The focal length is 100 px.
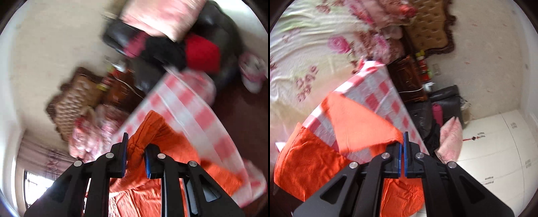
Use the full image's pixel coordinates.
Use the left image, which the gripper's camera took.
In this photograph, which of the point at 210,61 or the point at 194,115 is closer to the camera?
the point at 194,115

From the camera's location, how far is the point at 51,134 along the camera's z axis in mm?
2065

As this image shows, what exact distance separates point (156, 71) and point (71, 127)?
7.037 ft

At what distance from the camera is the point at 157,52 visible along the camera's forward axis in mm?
557

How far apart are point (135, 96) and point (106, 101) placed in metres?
0.372

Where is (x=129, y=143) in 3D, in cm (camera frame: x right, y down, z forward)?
(-0.5, 3.3, 10.3)

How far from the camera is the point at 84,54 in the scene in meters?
1.138

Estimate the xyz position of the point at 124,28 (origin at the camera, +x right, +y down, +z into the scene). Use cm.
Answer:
(-9.7, -76.9, 73.2)

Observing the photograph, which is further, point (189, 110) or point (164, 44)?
point (164, 44)

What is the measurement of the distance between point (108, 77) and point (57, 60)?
34.34 inches

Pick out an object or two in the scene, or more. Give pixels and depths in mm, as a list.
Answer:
- pants (150,131): 107 mm
- checked table (189,107): 314 mm

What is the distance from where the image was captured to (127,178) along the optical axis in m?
0.099

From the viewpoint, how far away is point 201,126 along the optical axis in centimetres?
25.5

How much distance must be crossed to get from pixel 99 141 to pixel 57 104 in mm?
1071

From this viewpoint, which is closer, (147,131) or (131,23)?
(147,131)

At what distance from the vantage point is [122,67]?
109.0 cm

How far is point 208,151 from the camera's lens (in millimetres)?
211

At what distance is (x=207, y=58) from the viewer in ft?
1.179
